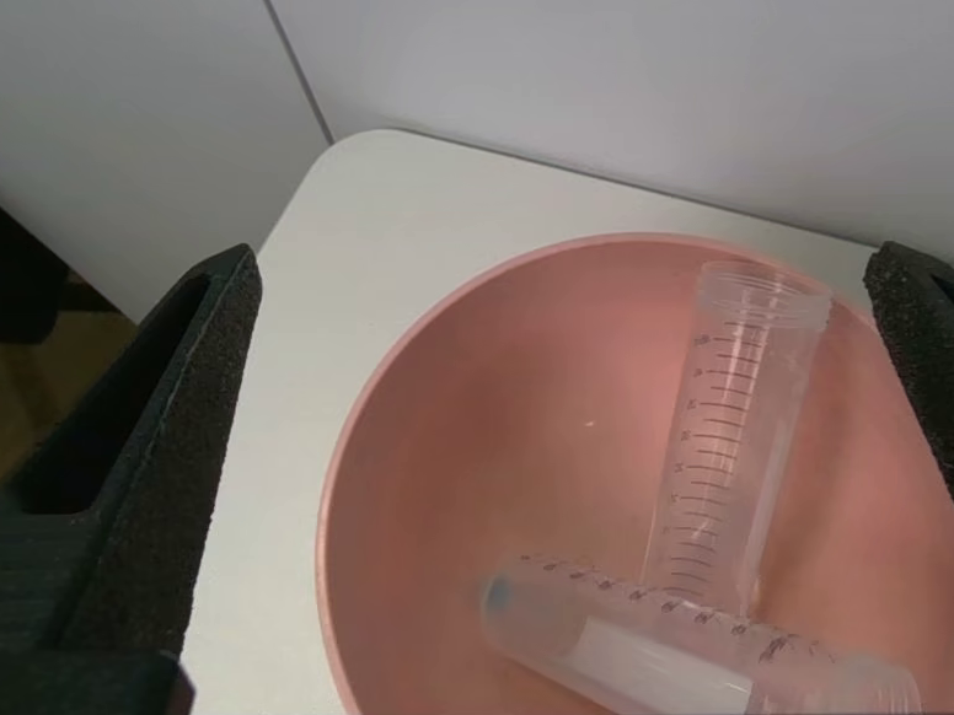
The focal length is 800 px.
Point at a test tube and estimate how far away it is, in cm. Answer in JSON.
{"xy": [762, 310], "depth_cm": 21.2}
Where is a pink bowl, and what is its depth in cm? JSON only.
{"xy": [499, 451], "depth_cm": 24.6}
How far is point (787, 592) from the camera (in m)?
0.22
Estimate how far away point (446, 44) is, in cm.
27.9
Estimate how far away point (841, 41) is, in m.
0.22
